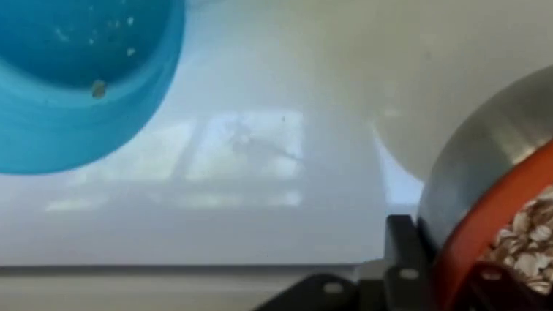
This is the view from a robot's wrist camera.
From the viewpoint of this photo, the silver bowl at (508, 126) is 0.130 metres away.
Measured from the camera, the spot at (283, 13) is 0.204 metres away.
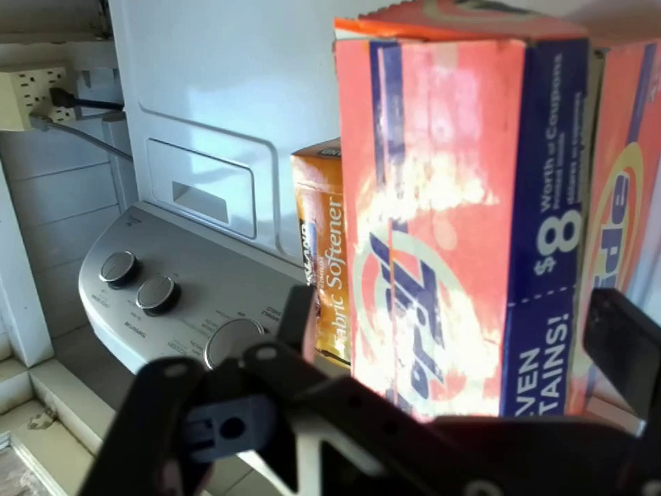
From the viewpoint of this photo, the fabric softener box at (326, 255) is 0.379 metres away.
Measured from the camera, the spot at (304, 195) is 0.376 metres away.
